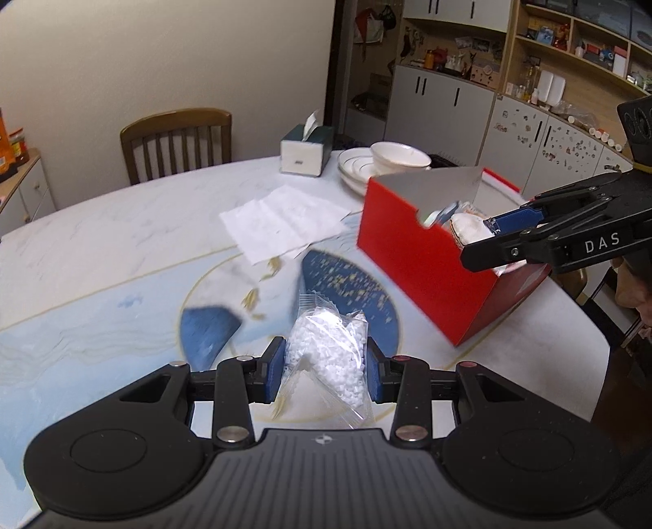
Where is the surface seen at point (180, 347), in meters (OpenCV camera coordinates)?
(-0.148, 0.079, 0.287)

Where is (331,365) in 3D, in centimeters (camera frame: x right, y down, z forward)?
(0.4, 4.2, 13.4)

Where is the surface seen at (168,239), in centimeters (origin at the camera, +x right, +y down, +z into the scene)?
(-23.4, -4.9, 41.8)

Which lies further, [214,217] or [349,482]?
[214,217]

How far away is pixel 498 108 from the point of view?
1.60 meters

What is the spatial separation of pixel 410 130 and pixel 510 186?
219.9 cm

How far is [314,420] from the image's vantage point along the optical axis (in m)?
0.24

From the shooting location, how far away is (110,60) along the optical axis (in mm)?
697

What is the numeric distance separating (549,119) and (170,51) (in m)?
2.04

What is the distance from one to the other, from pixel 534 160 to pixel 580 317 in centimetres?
167.4

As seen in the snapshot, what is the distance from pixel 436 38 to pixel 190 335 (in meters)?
2.97

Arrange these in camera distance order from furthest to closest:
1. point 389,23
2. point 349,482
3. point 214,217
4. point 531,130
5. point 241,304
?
point 389,23 > point 531,130 > point 214,217 > point 241,304 > point 349,482

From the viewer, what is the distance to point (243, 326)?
1.043 feet

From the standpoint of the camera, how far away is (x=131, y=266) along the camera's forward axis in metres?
0.37

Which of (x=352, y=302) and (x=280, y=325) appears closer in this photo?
(x=280, y=325)

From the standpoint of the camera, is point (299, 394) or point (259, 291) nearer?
point (299, 394)

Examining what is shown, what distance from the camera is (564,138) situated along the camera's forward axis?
4.205ft

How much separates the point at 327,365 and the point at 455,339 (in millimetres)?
236

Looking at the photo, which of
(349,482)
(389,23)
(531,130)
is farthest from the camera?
(389,23)

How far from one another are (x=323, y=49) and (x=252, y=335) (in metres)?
1.35

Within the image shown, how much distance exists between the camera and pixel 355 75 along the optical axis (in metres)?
2.68

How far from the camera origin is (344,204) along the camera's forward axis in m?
0.54

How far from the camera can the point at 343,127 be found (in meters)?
3.08
